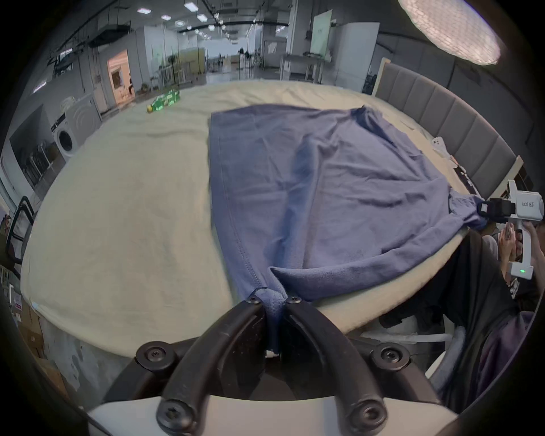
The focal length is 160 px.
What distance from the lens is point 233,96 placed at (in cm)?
42.0

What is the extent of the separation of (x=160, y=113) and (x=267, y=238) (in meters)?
0.54

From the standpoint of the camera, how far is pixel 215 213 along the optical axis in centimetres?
15.9

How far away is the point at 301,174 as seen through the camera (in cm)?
19.7

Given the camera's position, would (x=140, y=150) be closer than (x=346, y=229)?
No

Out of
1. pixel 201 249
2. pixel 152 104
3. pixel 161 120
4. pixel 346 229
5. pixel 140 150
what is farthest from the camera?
pixel 152 104

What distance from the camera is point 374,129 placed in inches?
13.42

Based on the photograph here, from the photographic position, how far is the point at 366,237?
0.16 meters

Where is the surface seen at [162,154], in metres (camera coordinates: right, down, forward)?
(-0.187, -0.110, 0.220)

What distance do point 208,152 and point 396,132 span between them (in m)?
0.54

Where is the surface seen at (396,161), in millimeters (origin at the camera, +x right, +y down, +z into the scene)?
(265, -124, 268)

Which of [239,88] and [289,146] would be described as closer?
[289,146]

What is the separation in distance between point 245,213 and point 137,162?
235 millimetres

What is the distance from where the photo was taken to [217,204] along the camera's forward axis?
16.5 cm

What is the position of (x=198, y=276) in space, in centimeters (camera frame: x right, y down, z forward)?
(-6.5, 5.1, 12.7)

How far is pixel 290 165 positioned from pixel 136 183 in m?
0.23

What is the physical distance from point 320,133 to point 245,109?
0.19 metres

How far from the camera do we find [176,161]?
0.682 ft

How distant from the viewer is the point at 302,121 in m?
0.29

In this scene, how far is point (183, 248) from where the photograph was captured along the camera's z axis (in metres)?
0.14

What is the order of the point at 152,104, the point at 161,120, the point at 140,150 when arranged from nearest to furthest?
the point at 140,150 < the point at 161,120 < the point at 152,104

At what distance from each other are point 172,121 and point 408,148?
2.066 feet
